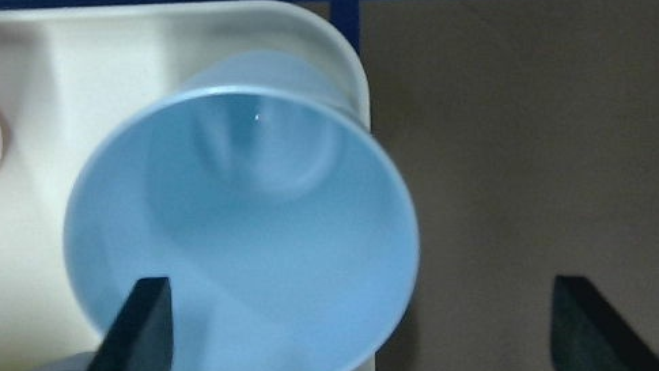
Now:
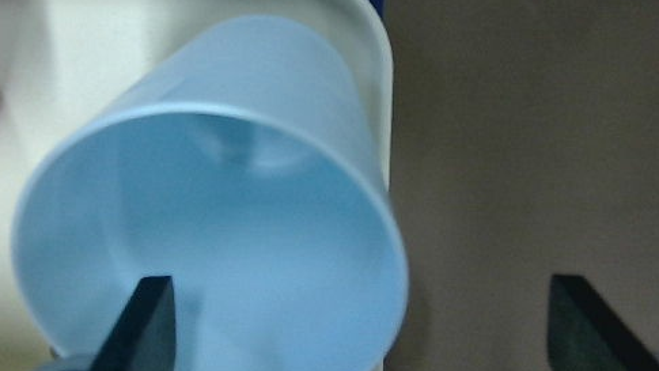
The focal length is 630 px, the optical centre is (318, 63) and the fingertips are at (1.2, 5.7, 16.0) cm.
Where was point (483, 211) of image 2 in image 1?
[468, 223]
